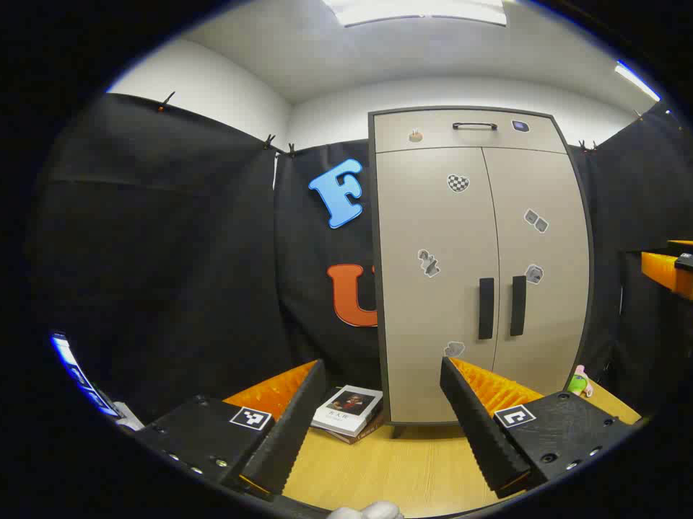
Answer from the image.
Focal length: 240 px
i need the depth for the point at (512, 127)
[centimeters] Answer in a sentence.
Along the camera's viewing axis, the point at (512, 127) is 36.7 cm out.
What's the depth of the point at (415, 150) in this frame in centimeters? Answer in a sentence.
Measured from the camera, the point at (415, 150) is 44.6 cm away.
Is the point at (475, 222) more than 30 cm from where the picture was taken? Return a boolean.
true
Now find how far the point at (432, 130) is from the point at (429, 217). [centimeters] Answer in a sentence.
The real-world distance between the point at (429, 217) and the point at (432, 130) is approximately 24.7 cm.
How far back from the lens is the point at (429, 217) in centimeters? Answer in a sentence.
The distance from the camera to the point at (429, 217) is 43.7 cm.
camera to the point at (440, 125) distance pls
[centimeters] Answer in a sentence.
The distance from the camera to the point at (440, 125) is 42.6 cm.
